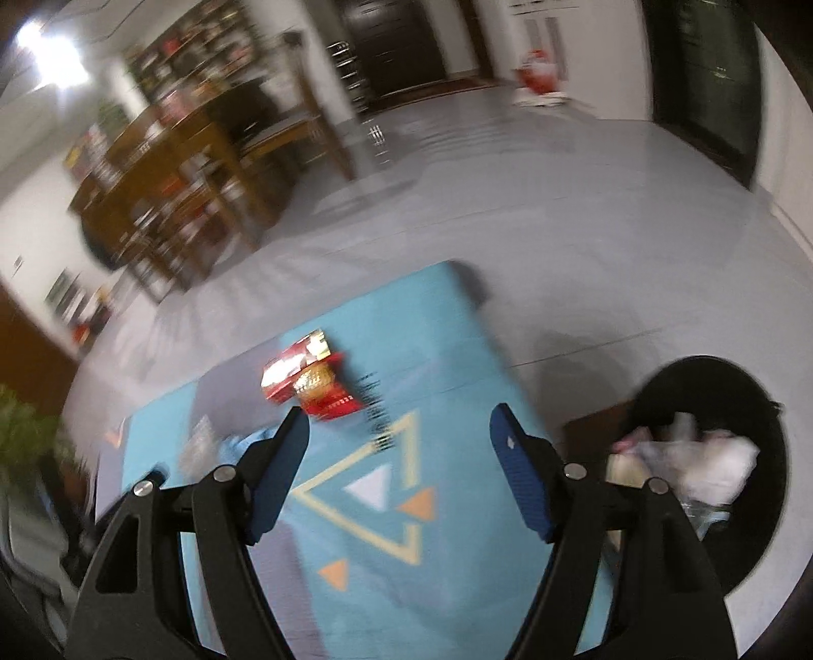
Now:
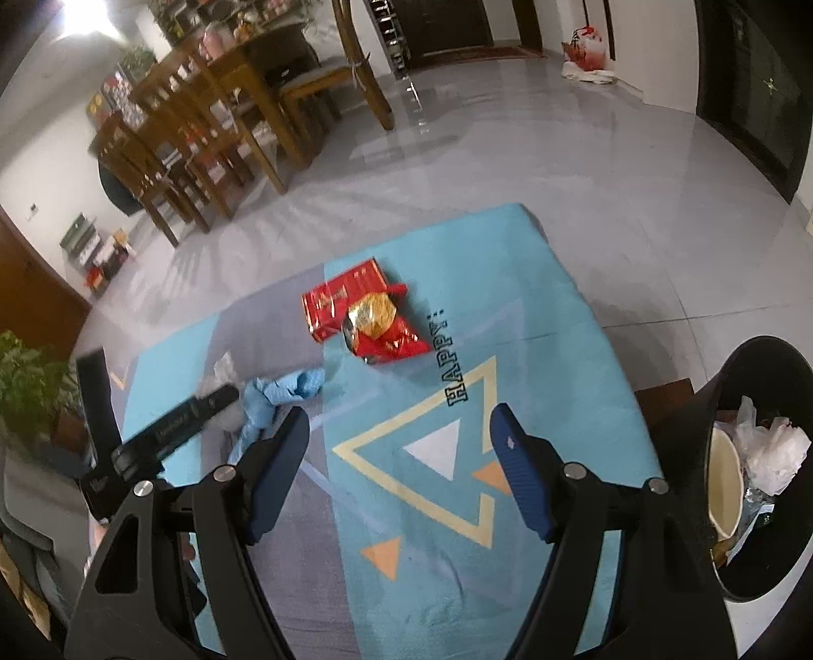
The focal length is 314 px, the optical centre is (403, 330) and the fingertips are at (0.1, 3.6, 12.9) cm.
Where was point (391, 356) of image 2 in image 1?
[332, 414]
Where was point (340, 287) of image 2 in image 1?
[292, 357]
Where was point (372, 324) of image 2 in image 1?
[314, 390]
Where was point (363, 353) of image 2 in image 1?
[310, 413]
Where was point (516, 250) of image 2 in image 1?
[436, 312]
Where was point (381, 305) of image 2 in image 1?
[322, 373]
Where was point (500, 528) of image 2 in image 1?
[424, 549]
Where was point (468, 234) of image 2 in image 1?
[397, 300]
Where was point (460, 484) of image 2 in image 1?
[390, 514]
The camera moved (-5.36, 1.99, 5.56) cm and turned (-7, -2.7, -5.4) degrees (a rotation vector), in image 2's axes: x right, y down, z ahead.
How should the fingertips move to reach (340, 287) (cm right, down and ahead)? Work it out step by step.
Match in image 1: (292, 357)
Lens distortion: too large to triangulate
Depth ≈ 31.3 cm
Right of the camera ≈ -6.4 cm
Down from the camera ≈ -4.4 cm
Offset = (right, down, depth) - fingertips = (-6.4, -4.4, 31.3) - (0.1, 3.6, 12.9) = (-6.5, -8.0, 18.4) cm
Between the fingers? no
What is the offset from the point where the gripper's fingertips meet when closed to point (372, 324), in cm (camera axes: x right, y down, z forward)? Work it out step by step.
Match in image 1: (314, 390)
Lens distortion: too large to triangulate
Depth ≈ 26.4 cm
Right of the camera = (x - centre x) × depth / focal length = (372 - 403) × 26.4 / 314 = -2.6 cm
Down from the camera = (y - centre y) × depth / focal length = (324 - 330) × 26.4 / 314 = -0.5 cm
Offset = (right, down, depth) - fingertips = (-2.6, -0.5, 26.4) - (0.1, 3.6, 12.9) = (-2.7, -4.1, 13.5) cm
Between the fingers? no
